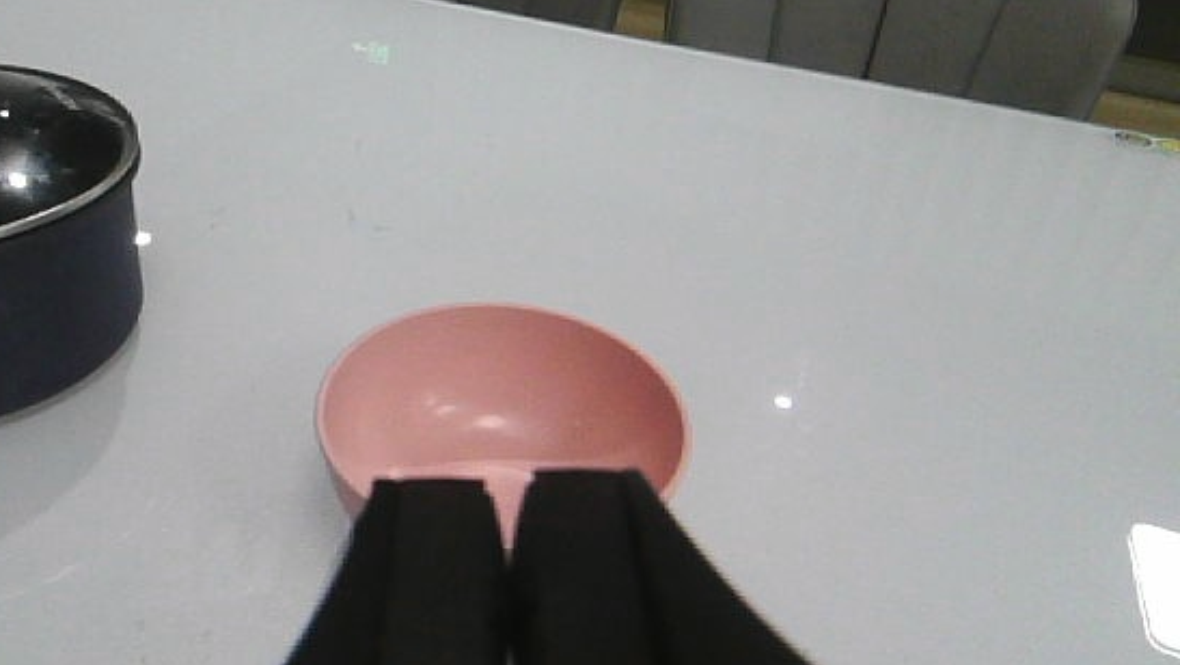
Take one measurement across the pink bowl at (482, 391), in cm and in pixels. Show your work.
True size ≈ 13.5 cm
Edge pixels: (318, 424), (687, 424)
Apparent size = 687 − 318 = 369 px
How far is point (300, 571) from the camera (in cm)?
39.1
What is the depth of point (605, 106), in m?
0.78
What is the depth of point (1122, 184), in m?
0.73
